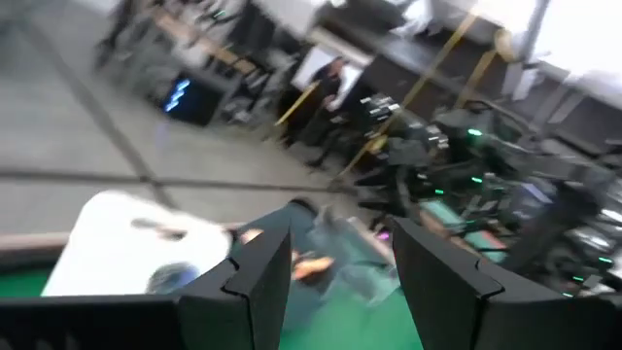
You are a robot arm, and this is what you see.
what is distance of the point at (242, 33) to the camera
Roughly 364 centimetres from the viewpoint.
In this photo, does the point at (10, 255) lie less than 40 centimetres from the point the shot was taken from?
Yep.
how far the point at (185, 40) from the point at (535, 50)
334 centimetres or so.
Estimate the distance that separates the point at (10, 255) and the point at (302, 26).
I'd say 532 centimetres.
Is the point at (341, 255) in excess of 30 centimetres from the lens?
Yep.
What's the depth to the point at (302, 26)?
498 centimetres from the camera.
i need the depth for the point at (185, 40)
I'd estimate 318 centimetres.
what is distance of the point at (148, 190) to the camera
The point at (148, 190) sits about 198 centimetres away.
